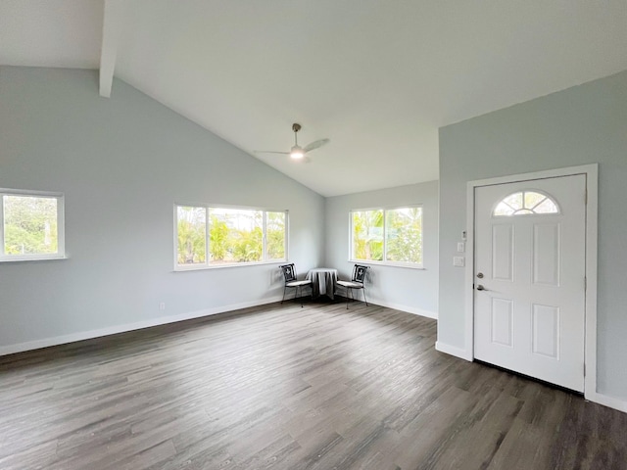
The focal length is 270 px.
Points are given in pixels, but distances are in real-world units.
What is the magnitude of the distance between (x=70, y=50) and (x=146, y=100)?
3.42 ft

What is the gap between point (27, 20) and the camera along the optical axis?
274cm

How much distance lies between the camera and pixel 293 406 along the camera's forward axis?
2322 mm

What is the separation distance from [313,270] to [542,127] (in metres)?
4.55

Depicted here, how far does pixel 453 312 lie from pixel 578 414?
1334 mm

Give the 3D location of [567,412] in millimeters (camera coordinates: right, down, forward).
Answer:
(2152, 1505, 2264)

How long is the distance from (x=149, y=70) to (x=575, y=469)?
5.79 meters

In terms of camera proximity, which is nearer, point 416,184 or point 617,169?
point 617,169

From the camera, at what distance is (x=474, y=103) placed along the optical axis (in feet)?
9.63

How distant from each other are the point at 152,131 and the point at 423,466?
5271 millimetres

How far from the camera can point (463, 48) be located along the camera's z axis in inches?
93.9

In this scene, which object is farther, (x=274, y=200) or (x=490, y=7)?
(x=274, y=200)

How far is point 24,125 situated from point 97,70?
121 cm

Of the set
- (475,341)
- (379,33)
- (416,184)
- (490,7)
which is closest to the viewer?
(490,7)

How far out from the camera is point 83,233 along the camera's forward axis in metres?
3.78

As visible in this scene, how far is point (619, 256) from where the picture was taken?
2316 mm

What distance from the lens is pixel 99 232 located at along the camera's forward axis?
12.8 ft

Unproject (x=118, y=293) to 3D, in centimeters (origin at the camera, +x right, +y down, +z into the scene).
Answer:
(-295, 88, 404)

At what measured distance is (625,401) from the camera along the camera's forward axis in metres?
2.28

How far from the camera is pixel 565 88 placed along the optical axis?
8.27ft

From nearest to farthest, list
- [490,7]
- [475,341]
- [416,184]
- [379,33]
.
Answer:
1. [490,7]
2. [379,33]
3. [475,341]
4. [416,184]

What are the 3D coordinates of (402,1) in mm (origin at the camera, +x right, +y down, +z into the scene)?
(710, -1870, 2141)

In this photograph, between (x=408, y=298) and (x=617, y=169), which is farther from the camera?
(x=408, y=298)
